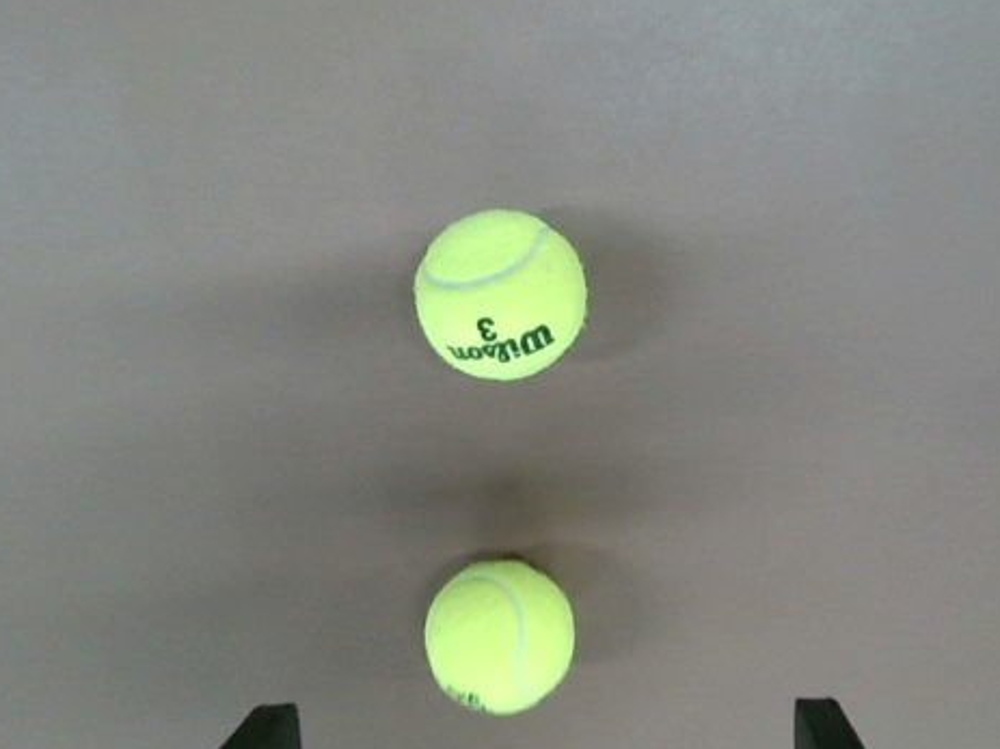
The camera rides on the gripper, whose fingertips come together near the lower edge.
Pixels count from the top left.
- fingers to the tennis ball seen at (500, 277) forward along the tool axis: 15.3 cm.
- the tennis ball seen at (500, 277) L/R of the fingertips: Left.
